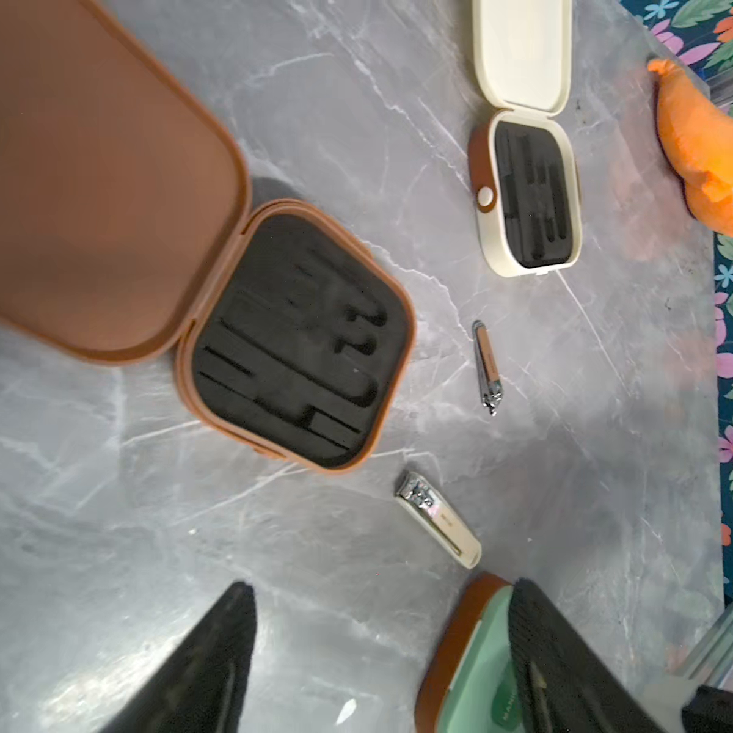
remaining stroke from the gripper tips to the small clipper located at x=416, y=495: 12.5 cm
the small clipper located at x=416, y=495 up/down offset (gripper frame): 8.6 cm down
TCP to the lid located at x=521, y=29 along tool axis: 29.1 cm
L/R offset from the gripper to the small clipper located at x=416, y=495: 1.5 cm right
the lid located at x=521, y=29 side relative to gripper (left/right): Right
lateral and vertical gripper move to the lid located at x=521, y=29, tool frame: 9.2 cm right, 15.8 cm up
